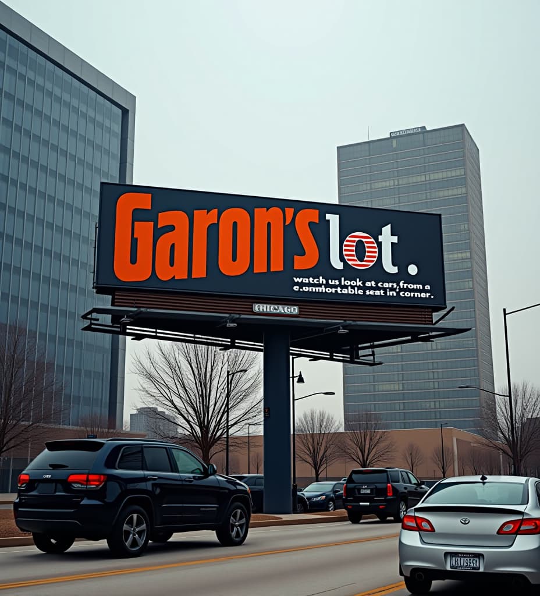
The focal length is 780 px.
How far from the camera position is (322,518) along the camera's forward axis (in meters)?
26.1

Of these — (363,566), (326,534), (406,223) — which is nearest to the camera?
(363,566)

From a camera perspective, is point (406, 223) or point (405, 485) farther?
point (406, 223)

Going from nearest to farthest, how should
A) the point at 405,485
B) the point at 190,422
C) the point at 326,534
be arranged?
the point at 326,534
the point at 405,485
the point at 190,422

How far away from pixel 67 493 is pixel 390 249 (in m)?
19.8

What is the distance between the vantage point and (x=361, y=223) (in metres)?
29.5

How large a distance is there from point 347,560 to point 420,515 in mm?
4401

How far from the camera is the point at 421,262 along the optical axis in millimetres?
29938

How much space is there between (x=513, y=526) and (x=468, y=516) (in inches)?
19.3

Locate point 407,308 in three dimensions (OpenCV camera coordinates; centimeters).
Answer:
(516, 38, 2923)

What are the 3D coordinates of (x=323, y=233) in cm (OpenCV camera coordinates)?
(199, -238, 2886)

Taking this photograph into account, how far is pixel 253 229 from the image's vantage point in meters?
28.0

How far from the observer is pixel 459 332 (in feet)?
93.3

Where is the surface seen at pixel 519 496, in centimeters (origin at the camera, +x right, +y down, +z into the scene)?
(289, 231, 905)

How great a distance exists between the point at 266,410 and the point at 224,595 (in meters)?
18.8

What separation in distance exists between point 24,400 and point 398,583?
108 ft

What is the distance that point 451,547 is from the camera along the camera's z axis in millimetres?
8562

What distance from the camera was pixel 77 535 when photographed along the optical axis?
1202 cm

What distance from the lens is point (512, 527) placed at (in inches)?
329

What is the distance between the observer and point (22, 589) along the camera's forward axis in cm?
913

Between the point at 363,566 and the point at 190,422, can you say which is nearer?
the point at 363,566

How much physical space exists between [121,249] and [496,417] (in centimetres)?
3760

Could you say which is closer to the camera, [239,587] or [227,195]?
[239,587]
